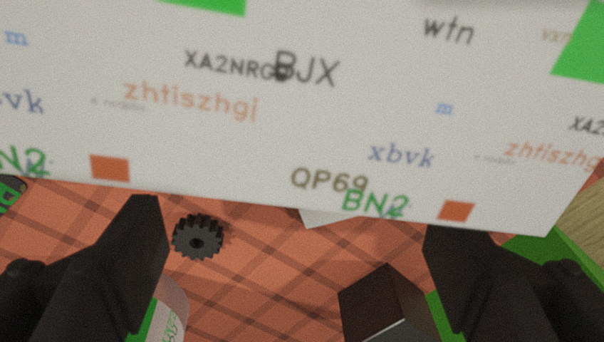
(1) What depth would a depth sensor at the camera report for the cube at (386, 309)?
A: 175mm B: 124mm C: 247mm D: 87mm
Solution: A
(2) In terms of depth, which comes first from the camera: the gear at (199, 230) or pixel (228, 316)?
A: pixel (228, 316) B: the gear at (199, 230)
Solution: B
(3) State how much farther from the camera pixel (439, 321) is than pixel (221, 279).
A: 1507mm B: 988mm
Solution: B
